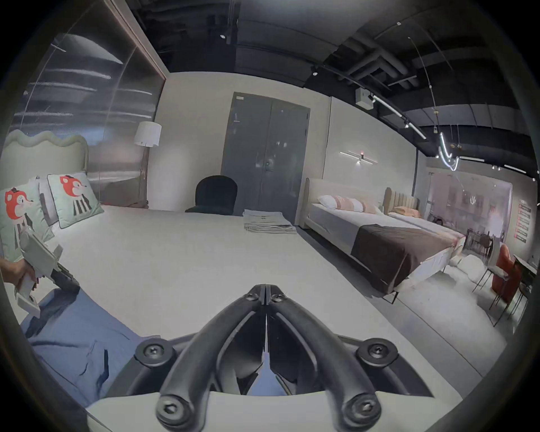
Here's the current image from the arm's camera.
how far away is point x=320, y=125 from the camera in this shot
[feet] 8.8 feet.
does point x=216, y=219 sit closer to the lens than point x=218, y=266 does No.
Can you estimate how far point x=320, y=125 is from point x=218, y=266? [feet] 10.2 feet.
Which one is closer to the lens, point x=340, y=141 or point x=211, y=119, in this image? Point x=211, y=119.
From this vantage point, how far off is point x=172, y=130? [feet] 6.9 feet.
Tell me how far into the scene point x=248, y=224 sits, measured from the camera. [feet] 3.0 feet.
